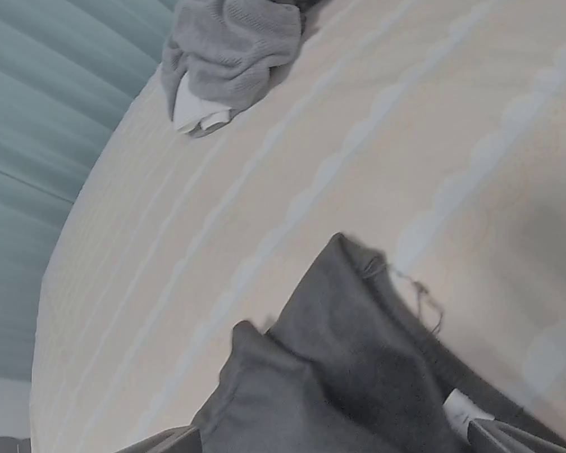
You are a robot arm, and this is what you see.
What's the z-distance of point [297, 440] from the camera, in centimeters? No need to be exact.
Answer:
Somewhere near 11 cm.
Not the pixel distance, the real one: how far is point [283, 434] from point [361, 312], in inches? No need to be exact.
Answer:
About 3 in, straight-line.
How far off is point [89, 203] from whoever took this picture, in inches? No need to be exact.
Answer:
It's about 31 in away.
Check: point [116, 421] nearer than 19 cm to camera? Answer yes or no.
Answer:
no
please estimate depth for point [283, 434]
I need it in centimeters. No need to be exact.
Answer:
Point [283, 434] sits about 12 cm away.
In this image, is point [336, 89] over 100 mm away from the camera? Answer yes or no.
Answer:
yes
